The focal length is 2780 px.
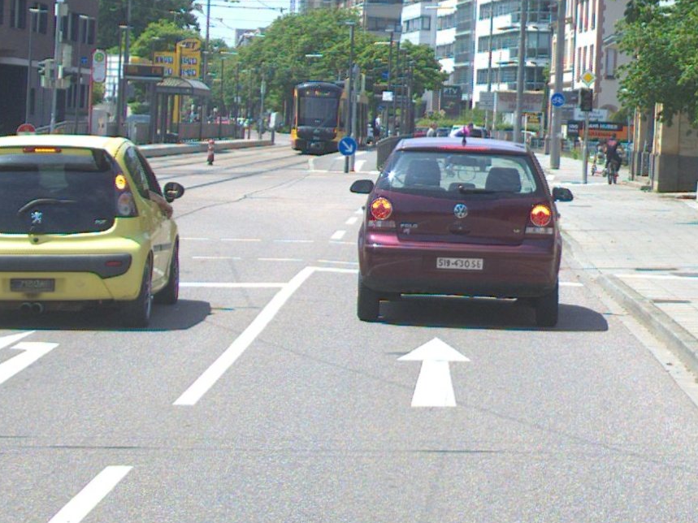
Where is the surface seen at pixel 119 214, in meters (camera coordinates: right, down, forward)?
(-1.71, -0.35, 20.91)

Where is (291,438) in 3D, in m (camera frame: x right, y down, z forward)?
(-0.29, 0.88, 13.95)

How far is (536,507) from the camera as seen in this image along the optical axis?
37.4ft

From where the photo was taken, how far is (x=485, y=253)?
70.4ft

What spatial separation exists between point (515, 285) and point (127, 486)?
9.81 meters

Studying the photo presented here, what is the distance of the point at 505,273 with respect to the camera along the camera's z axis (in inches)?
845

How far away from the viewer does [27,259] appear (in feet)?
68.4

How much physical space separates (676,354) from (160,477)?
752 cm

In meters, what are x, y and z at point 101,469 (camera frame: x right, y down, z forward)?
(-1.10, 0.93, 12.61)

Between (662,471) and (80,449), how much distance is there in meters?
2.77

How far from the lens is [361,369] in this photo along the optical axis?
58.6 ft

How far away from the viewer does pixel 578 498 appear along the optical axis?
11.8m

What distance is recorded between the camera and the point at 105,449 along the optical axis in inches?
526

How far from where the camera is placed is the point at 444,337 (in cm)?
2015

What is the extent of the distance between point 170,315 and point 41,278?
997 mm

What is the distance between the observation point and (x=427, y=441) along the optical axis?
13.9 metres
